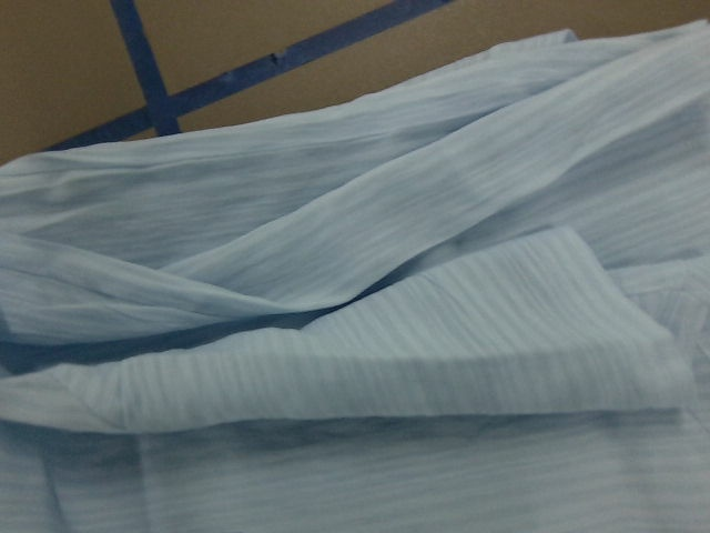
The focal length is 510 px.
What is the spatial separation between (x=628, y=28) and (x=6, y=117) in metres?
0.25

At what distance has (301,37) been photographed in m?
0.20

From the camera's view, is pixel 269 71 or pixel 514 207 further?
pixel 269 71

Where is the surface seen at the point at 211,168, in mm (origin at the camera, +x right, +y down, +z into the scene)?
(-55, -37, 195)

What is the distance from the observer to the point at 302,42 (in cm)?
20.5

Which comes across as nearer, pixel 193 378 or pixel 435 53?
pixel 193 378

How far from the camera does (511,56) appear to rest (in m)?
0.19

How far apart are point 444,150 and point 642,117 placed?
0.07 meters

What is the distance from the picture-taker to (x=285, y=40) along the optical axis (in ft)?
0.68

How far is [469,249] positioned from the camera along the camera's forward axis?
0.616ft

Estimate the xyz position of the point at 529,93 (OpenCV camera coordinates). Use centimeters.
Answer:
(6.3, -6.2, 18.7)

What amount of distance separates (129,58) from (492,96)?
14.7 cm

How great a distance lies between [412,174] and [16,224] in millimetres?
149

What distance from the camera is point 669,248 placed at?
181mm

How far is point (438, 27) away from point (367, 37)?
0.03 m

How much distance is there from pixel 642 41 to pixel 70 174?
0.729ft

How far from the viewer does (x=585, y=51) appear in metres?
0.19

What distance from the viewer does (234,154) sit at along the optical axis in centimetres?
19.4

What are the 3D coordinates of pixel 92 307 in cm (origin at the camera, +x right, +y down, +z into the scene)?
(-9.6, 1.5, 18.7)

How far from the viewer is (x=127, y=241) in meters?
0.20

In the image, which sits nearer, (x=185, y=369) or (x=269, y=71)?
(x=185, y=369)
